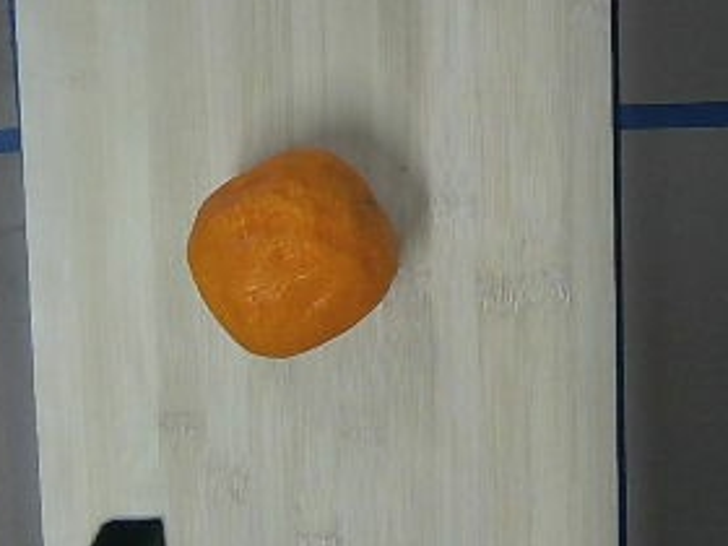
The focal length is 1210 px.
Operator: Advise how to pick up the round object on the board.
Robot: Grip it gently around its sides so it isn't squashed.
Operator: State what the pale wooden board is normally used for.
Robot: Cutting and preparing food.
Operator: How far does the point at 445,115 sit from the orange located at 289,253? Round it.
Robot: 10cm.
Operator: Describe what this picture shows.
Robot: A wrinkled orange fruit sits on a pale wooden board that lies on a grey surface marked with blue lines.
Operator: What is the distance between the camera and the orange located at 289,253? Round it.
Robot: 43cm.
